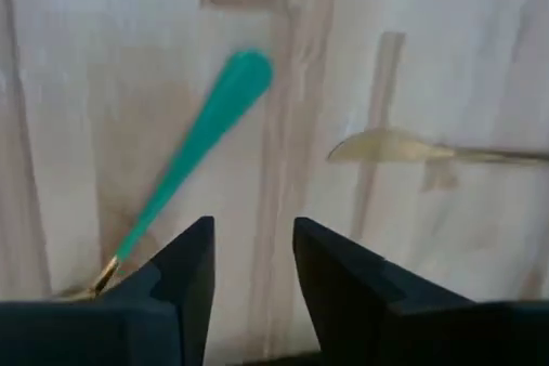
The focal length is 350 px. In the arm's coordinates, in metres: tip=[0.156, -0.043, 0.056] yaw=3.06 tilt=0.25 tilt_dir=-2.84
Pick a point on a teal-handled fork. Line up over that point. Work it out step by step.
Teal-handled fork: at (194, 151)
Spot straight below the gripper: (218, 180)
Gap right in the image ~ -0.011 m
Gap up in the image ~ 0.015 m
Image right, in the arm's axes = (cos(yaw), sin(yaw)) = (cos(3.06), sin(3.06)) = (-0.997, 0.082)
Image up, in the arm's axes = (-sin(yaw), cos(yaw)) = (-0.082, -0.997)
Move = gap right * image right + gap up * image up = -0.011 * (-0.997, 0.082) + 0.015 * (-0.082, -0.997) = (0.010, -0.016) m
New position = tip + move = (0.156, -0.043) + (0.010, -0.016) = (0.166, -0.059) m
Length of the move = sqrt(0.010**2 + (-0.016)**2) = 0.019 m
Already lined up (within 0.02 m)? 0.019 < 0.02, so yes
